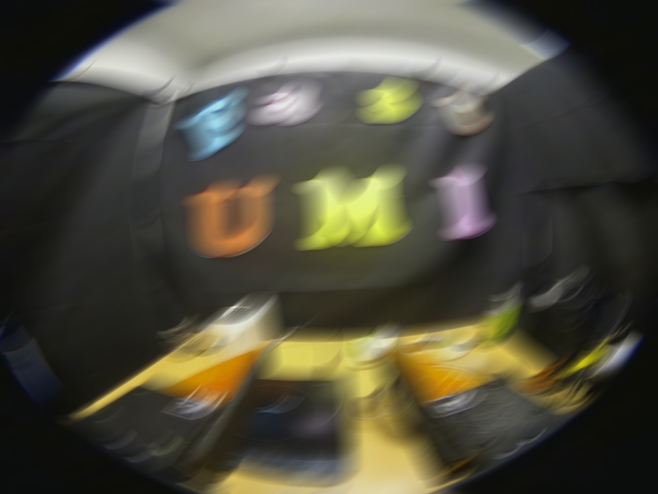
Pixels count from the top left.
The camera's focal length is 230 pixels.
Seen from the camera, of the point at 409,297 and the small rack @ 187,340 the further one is the point at 409,297.
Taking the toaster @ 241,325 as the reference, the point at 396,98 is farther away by 240 millimeters.
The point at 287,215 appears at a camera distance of 766 millimeters.
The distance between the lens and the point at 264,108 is 742 millimeters.
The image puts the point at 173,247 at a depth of 746 millimeters.
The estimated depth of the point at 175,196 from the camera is 740 millimeters.
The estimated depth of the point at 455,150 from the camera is 744 millimeters.
